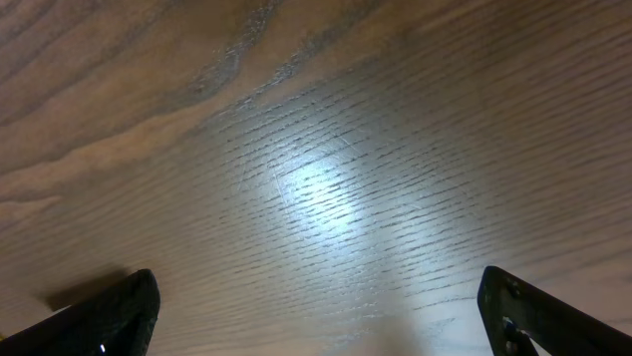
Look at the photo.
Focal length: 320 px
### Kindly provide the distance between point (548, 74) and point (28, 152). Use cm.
26.0

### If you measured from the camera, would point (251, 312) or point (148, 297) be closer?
point (148, 297)

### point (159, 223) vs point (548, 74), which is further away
point (159, 223)

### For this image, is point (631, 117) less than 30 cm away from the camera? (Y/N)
Y

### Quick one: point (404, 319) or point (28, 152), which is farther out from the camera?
point (404, 319)

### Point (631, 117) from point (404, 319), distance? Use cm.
16.4

